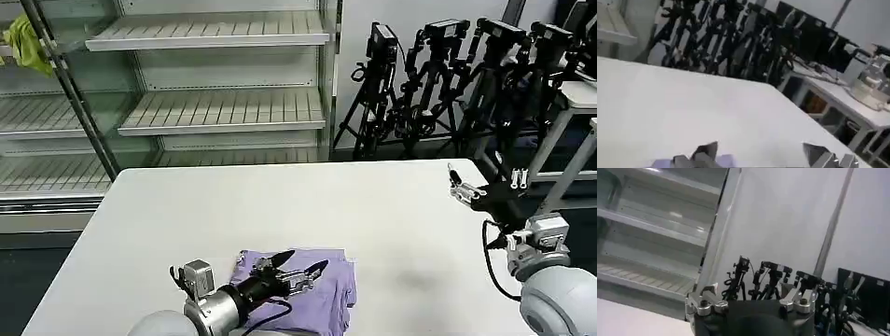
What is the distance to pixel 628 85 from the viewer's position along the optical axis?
0.47 metres

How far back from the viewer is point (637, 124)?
0.37 metres

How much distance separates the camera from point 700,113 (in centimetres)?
49.9

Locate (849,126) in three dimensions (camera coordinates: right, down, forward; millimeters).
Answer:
(1240, 503, 2493)

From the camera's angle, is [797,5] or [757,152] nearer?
[757,152]

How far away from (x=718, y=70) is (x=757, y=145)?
1.16 metres

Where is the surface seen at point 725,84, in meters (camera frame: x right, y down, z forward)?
(-0.060, 0.003, 0.724)

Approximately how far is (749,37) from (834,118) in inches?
67.69

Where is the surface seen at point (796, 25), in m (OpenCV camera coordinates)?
(0.460, -0.506, 1.901)

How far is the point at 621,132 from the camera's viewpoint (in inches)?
13.54

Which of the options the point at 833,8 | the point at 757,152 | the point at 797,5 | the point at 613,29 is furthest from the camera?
the point at 833,8

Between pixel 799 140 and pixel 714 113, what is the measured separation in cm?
25.3

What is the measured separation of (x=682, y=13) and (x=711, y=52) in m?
0.30

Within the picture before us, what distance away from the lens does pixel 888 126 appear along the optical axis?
1397 millimetres

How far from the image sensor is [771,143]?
1.679ft

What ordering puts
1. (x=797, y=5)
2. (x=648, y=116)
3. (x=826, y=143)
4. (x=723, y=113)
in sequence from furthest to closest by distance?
(x=797, y=5), (x=826, y=143), (x=723, y=113), (x=648, y=116)

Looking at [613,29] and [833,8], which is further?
[833,8]

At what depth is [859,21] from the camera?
114.28 inches

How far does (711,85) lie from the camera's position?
0.66m

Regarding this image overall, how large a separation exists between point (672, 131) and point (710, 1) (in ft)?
2.56

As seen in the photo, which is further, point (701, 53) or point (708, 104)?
point (701, 53)

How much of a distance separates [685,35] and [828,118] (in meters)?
2.16

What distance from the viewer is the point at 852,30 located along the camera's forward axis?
292.1 centimetres
